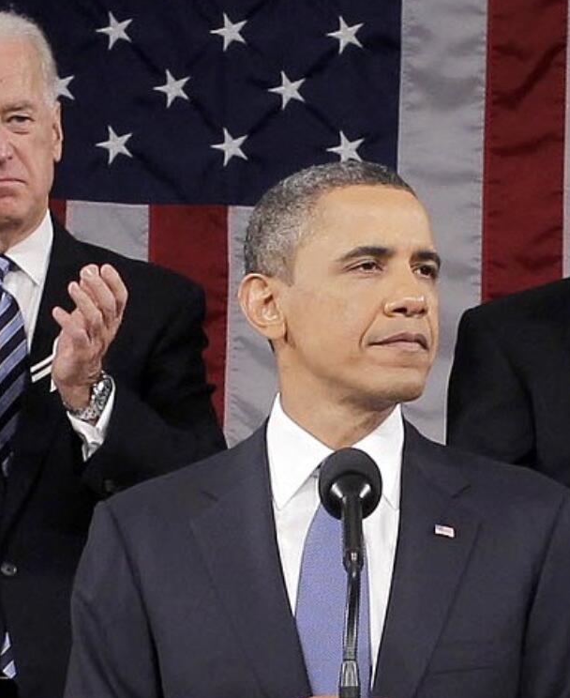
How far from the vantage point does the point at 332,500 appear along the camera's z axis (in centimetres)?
729

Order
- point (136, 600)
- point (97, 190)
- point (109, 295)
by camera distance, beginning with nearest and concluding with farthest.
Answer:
point (136, 600), point (109, 295), point (97, 190)

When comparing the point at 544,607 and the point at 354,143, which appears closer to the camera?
the point at 544,607

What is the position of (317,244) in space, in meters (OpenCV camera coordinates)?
(0.05, -0.16, 8.57)

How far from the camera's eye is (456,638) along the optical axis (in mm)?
7938

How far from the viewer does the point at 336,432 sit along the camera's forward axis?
27.6 ft

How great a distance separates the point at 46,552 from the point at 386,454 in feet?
6.23

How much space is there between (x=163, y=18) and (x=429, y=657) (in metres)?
5.83

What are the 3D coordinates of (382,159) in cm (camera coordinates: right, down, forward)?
(24, -46, 1353)

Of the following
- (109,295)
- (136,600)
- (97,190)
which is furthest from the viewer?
(97,190)

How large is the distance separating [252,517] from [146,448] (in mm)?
1725

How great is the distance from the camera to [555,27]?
13533 millimetres

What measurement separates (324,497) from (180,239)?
6251 mm

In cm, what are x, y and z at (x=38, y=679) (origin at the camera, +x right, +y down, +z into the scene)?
(-44, 59, 1000)

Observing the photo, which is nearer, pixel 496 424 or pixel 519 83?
pixel 496 424

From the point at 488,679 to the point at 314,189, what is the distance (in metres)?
1.08

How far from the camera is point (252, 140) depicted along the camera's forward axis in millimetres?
13526

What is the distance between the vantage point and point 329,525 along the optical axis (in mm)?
8187

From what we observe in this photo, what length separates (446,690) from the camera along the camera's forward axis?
7853mm

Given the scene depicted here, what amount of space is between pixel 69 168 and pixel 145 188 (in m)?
0.19

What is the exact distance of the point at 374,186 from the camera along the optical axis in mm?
8652

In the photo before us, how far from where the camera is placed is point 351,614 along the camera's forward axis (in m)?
7.18
